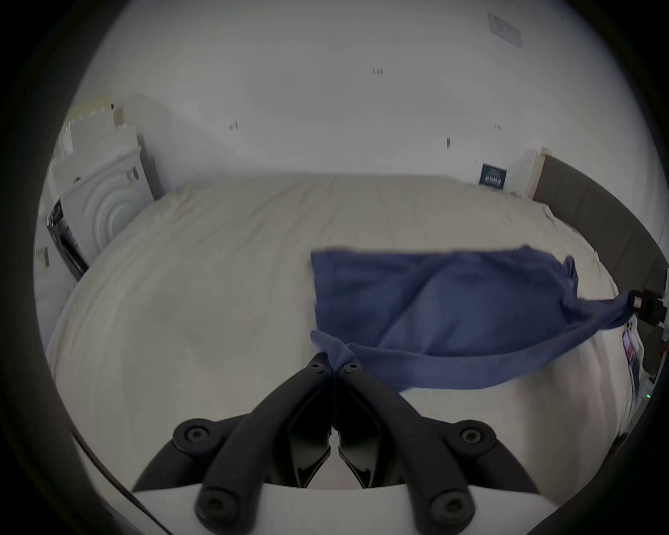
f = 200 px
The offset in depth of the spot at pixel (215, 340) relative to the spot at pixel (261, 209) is -272 mm.
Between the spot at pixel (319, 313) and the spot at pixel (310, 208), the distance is 322 mm.
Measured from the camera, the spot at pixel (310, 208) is 481 mm away.
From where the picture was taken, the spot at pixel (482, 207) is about 521 mm away.
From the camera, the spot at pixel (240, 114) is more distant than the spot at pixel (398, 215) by 199 mm.
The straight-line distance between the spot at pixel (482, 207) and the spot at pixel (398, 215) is 357 mm.
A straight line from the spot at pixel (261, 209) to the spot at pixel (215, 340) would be 372 mm long.
